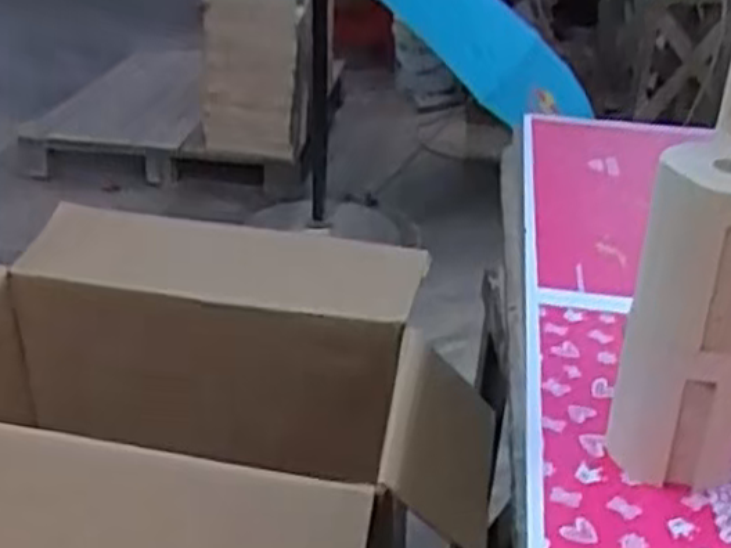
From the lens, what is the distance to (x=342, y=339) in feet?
3.357

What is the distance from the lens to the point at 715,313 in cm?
55.4

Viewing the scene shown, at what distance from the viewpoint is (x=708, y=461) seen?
23.54 inches

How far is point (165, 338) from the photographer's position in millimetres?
1057

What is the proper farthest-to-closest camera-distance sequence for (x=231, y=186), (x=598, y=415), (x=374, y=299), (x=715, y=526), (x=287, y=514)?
(x=231, y=186) > (x=374, y=299) > (x=287, y=514) > (x=598, y=415) > (x=715, y=526)

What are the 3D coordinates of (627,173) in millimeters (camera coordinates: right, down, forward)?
(319, -122, 1181)

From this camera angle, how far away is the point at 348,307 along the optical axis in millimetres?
1010

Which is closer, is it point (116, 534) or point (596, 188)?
point (116, 534)

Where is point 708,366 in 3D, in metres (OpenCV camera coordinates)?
(0.200, 0.054, 0.567)

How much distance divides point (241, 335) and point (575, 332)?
0.402m

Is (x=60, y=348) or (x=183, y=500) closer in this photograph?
(x=183, y=500)

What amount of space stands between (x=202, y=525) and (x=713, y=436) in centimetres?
40.9

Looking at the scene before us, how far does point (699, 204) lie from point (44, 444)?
571 mm

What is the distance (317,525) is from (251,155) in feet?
7.356

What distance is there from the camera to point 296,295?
40.30 inches

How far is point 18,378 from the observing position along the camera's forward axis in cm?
115.2

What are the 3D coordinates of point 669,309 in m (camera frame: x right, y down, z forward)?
(0.181, 0.021, 0.580)

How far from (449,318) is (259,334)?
1295 millimetres

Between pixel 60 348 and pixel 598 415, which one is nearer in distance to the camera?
pixel 598 415

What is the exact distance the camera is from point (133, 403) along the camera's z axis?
3.611ft

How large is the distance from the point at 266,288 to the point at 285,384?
0.341 feet

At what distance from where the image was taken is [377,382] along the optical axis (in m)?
1.015

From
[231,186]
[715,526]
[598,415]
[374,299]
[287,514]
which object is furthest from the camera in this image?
[231,186]
